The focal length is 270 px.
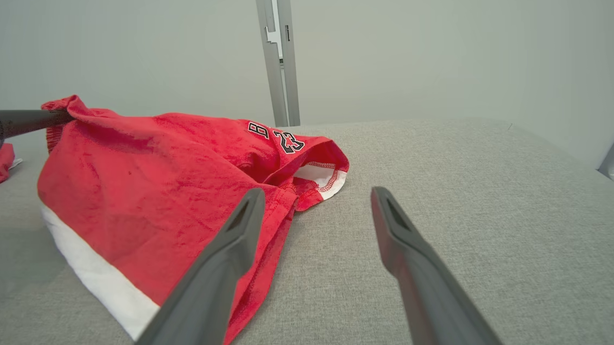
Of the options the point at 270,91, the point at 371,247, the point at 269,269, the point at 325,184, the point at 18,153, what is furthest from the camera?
the point at 270,91

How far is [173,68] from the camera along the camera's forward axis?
704 mm

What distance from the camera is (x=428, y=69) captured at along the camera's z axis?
2.274ft

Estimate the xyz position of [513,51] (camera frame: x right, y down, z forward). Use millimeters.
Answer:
(517, -303, 652)

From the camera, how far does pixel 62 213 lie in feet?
0.765

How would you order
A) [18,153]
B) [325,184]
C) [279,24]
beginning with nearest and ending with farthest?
[325,184] → [18,153] → [279,24]

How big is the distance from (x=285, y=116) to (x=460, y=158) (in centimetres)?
52.5

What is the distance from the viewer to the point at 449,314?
60mm

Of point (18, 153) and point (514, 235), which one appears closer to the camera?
point (514, 235)

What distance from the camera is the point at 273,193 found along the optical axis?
9.08 inches

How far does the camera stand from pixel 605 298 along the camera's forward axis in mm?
187

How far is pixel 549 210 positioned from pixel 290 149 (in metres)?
0.269

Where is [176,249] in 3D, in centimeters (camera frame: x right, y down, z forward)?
(-10.0, 5.9, 20.5)

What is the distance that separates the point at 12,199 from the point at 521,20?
1019 mm

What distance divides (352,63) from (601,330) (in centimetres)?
66.2

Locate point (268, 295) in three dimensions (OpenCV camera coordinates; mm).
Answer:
(-29, 95, 205)

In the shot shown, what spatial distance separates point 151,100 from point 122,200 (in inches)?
25.32

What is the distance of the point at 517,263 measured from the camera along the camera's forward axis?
214 millimetres

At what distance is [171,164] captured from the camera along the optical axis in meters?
0.225

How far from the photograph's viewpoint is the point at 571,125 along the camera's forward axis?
737mm

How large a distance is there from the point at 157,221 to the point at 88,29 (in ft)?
2.387

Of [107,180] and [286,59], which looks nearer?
[107,180]

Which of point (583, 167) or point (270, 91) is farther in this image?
point (270, 91)
